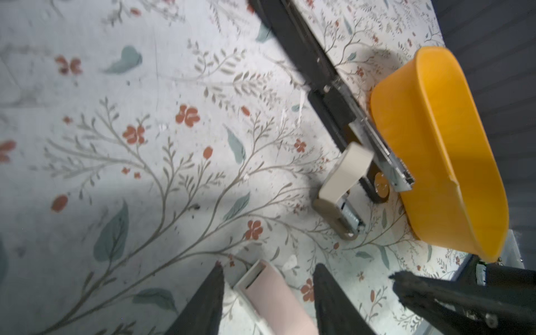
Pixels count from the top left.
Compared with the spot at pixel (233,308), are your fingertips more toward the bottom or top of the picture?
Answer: top
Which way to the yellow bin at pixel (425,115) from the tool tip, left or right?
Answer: right
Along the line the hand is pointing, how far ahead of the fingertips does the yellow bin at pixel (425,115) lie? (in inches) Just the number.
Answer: 5.4
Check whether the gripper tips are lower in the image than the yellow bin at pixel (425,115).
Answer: yes
